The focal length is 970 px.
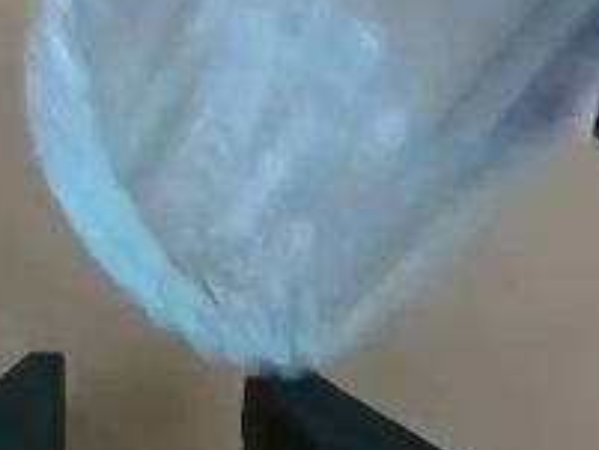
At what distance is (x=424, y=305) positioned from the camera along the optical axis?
152 millimetres

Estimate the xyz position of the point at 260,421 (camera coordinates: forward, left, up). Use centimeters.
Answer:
(9.8, 0.4, -2.0)

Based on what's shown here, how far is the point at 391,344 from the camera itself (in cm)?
14.6

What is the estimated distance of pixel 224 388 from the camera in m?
0.126

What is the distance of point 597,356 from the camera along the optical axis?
0.172 meters

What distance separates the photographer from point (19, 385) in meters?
0.088

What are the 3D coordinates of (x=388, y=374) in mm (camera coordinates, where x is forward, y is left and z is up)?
(144, -12, -21)

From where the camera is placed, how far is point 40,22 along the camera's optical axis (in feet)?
0.394

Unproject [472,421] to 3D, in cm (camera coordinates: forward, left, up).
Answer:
(15.2, -2.4, -2.9)

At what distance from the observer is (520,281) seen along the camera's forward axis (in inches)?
6.49

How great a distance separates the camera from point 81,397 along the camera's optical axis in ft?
0.374

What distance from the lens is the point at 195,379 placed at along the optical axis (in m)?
0.124
